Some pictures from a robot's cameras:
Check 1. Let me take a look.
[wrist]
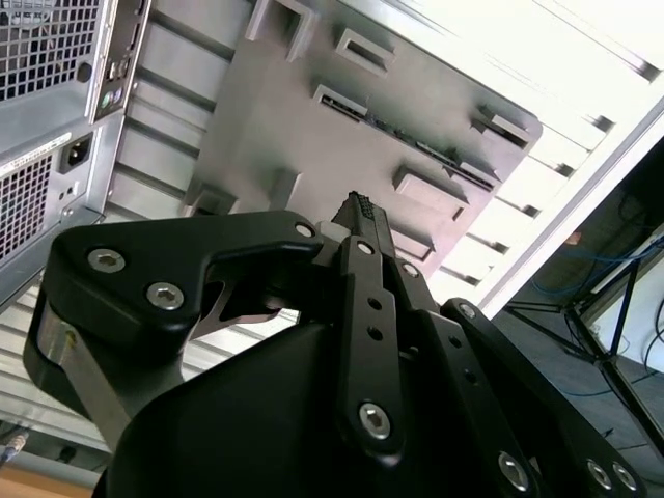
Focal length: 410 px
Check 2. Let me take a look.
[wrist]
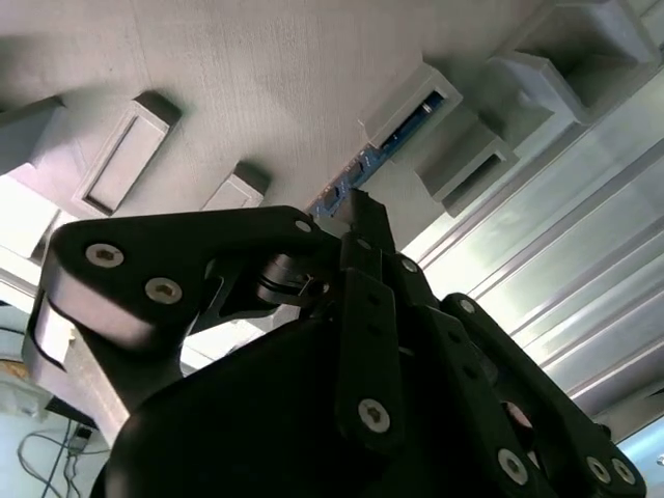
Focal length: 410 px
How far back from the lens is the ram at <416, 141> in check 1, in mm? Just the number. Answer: 288
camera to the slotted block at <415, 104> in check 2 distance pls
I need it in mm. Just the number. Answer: 150
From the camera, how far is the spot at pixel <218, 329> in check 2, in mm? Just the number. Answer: 244
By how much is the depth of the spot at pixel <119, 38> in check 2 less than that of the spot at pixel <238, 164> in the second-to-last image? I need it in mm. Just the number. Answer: 158
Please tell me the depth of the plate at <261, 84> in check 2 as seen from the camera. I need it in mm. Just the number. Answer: 167
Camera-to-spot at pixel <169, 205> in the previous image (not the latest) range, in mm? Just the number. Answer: 344
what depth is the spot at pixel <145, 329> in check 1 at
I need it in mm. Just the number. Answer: 70
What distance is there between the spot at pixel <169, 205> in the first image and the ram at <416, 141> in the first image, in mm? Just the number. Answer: 207
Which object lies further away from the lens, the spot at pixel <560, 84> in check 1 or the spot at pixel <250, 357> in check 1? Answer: spot at pixel <560, 84> in check 1
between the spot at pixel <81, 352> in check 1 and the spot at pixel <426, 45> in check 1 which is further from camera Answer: spot at pixel <426, 45> in check 1
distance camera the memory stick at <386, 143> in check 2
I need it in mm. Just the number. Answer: 160
